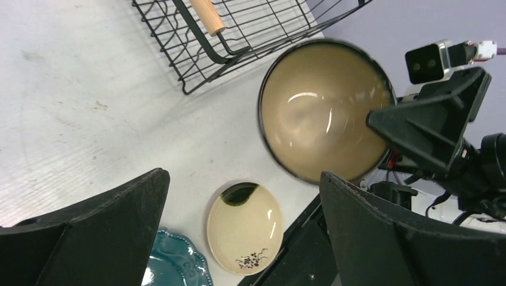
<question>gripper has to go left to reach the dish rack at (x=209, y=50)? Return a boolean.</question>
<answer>true</answer>
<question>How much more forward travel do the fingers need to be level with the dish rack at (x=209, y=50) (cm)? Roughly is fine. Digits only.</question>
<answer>20</answer>
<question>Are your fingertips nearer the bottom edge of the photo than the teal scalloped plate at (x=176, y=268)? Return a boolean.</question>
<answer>false</answer>
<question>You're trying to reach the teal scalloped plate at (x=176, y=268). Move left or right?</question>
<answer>left</answer>
